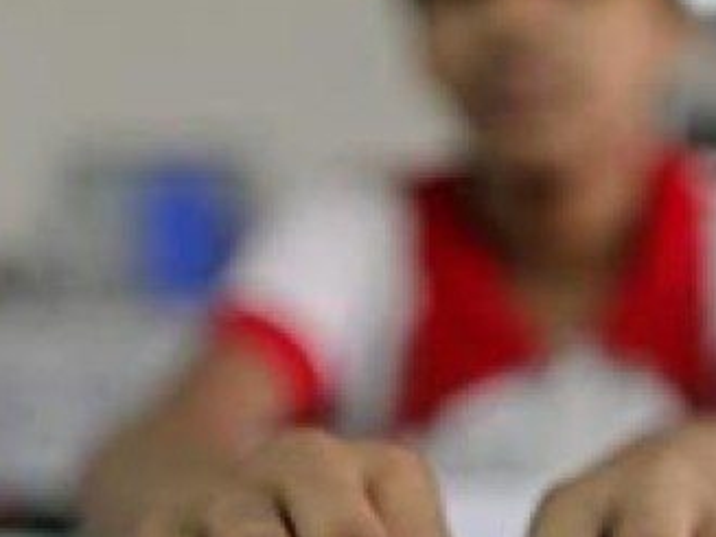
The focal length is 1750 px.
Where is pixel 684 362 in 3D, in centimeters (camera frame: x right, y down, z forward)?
(18, 5, 96)

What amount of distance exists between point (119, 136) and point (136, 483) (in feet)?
5.99

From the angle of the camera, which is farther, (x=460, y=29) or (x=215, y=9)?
(x=215, y=9)

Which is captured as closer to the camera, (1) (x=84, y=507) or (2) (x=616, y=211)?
(1) (x=84, y=507)

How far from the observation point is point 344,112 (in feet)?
7.97

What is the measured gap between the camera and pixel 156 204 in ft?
7.90

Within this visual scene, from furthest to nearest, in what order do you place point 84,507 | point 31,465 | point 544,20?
point 31,465
point 544,20
point 84,507

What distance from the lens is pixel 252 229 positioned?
2.41m

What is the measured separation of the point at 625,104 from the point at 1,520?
45cm

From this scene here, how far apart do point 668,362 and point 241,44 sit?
156 centimetres

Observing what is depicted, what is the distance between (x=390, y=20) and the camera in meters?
2.41

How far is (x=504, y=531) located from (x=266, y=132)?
189cm

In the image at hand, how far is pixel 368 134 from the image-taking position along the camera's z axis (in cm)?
242

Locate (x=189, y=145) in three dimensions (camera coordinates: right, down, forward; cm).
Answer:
(-24, -17, 247)

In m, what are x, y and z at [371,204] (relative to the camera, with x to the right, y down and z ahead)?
(0.01, -0.04, 1.02)

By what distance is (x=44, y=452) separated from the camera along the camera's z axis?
6.87 feet

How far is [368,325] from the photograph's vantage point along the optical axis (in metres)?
1.00

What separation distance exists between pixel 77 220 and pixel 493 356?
62.2 inches

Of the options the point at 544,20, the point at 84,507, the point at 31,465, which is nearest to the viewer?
the point at 84,507

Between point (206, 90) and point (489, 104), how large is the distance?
1.53m

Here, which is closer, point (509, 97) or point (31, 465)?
point (509, 97)

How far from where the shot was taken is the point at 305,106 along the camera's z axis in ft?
7.99

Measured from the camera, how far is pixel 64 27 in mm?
2458
